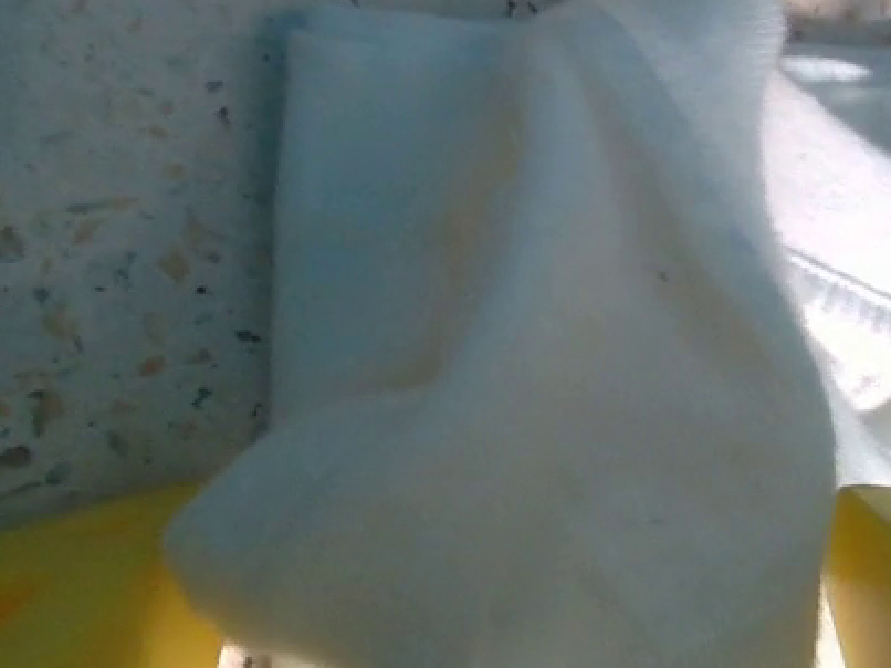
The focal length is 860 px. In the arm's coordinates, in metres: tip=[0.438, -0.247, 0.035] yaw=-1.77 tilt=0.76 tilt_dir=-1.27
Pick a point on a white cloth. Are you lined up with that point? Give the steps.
White cloth: pixel (533, 501)
Where the gripper would land, going straight down: (528, 527)
Gap right in the image ≈ -0.003 m
Gap up in the image ≈ 0.006 m
Image right, in the arm's axes = (cos(yaw), sin(yaw)) = (cos(-1.77), sin(-1.77)) = (-0.198, -0.980)
Image up, in the arm's axes = (-sin(yaw), cos(yaw)) = (0.980, -0.198)
Move = gap right · image right + gap up · image up = -0.003 · (-0.198, -0.980) + 0.006 · (0.980, -0.198) = (0.006, 0.002) m
New position = tip + move = (0.438, -0.247) + (0.006, 0.002) = (0.444, -0.245) m
Length of the move = √(0.006² + 0.002²) = 0.006 m
Lined up (within 0.02 m)? 0.006 < 0.02, so yes
